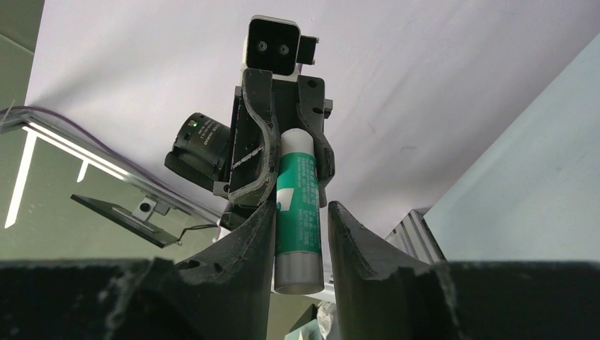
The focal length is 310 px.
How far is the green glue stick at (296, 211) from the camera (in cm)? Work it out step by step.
True size ≈ 1.7 cm
Endpoints: (277, 211), (319, 211)
Size in pixels = 319 - 277 = 42 px
Distance from the camera = focal length × true size / size in pixels = 310 × 1.7 / 42 = 12.5 cm
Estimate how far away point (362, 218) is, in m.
0.777
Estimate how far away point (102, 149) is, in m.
0.730
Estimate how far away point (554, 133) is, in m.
0.505
